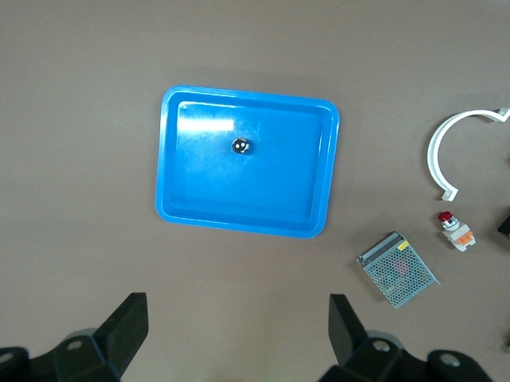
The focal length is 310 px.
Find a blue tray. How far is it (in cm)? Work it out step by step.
Position in the image: (269, 189)
Endpoints: (159, 151), (332, 171)
Apparent size = sqrt((332 - 159)**2 + (171 - 151)**2) = 174 px
Actual size ~ 33.3 cm
Distance = focal length * actual size / apparent size = 310 * 33.3 / 174 = 59.3 cm
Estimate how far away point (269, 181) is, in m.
0.619
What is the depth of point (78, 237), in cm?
65.0
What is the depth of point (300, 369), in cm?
67.8
